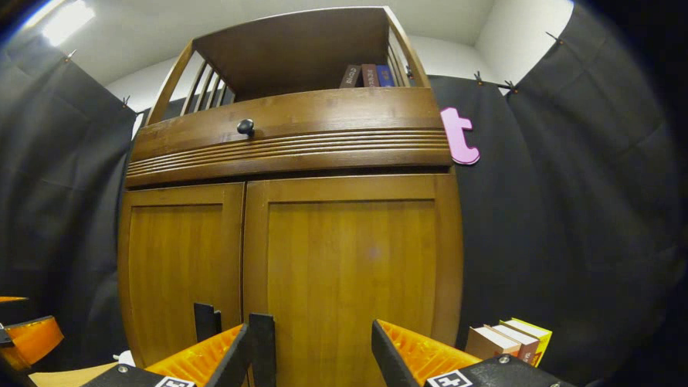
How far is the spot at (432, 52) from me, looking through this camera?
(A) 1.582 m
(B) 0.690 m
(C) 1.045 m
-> A
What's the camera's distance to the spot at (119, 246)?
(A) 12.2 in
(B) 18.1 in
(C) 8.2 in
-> A
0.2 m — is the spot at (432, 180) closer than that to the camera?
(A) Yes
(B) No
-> B
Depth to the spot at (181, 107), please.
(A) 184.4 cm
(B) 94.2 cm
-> B
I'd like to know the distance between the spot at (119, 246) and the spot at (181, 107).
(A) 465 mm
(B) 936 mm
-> B
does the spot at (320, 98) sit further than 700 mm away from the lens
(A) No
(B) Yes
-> A
